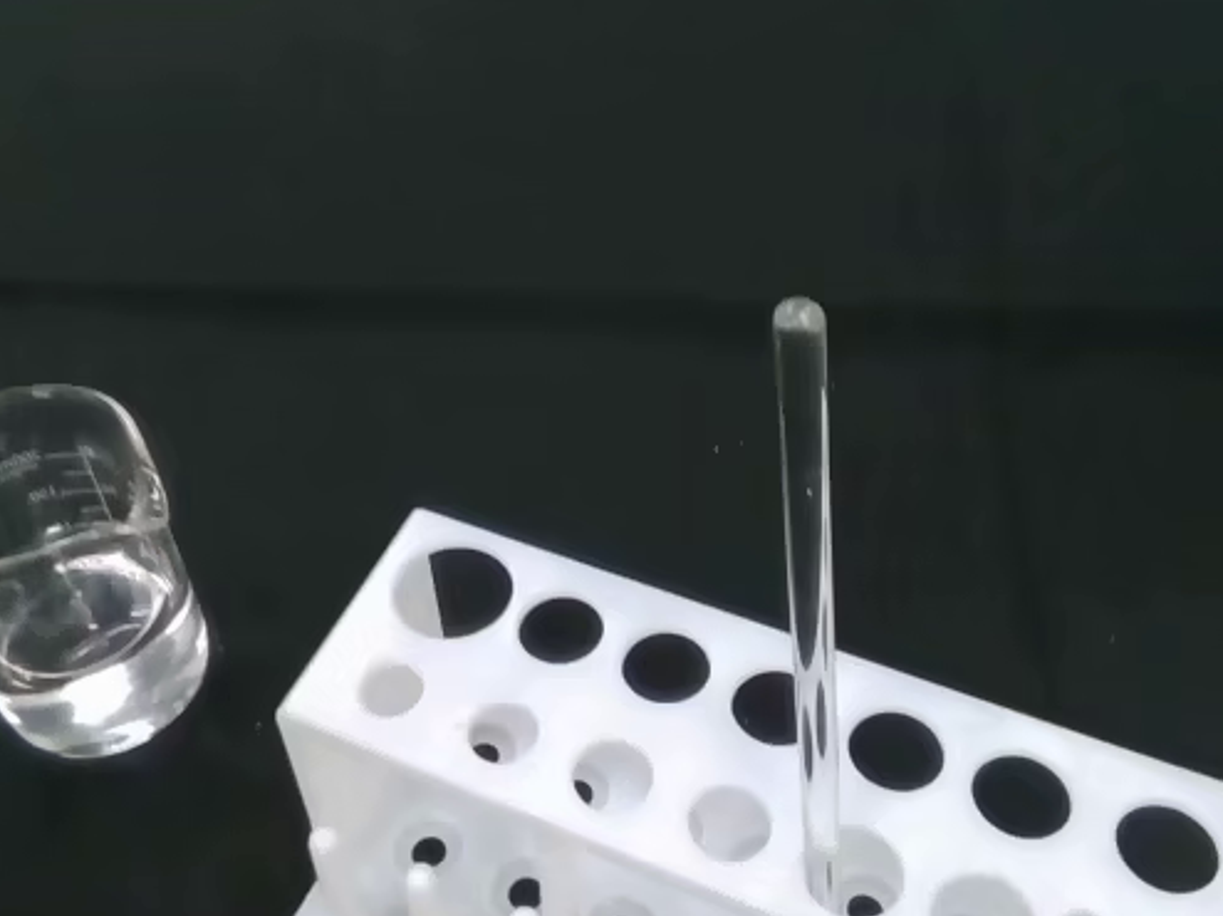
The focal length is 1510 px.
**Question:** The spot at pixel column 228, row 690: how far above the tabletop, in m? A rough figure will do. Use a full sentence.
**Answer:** Relative to the tabletop, the height of the spot at pixel column 228, row 690 is 0.00 m.

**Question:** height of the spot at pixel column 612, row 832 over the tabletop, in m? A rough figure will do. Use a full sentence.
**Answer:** The spot at pixel column 612, row 832 is 0.09 m above the tabletop.

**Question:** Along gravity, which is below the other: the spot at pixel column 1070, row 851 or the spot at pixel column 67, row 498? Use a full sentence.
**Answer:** The one that's lower is the spot at pixel column 67, row 498.

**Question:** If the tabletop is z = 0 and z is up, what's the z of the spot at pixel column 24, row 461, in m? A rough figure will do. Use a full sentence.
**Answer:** Relative to the tabletop, the height of the spot at pixel column 24, row 461 is 0.07 m.

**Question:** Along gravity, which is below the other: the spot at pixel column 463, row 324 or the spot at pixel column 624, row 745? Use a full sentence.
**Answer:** The one that's lower is the spot at pixel column 463, row 324.

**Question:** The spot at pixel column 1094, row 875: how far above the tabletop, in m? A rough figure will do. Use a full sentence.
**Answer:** Measured up from the tabletop, the spot at pixel column 1094, row 875 is at 0.09 m.

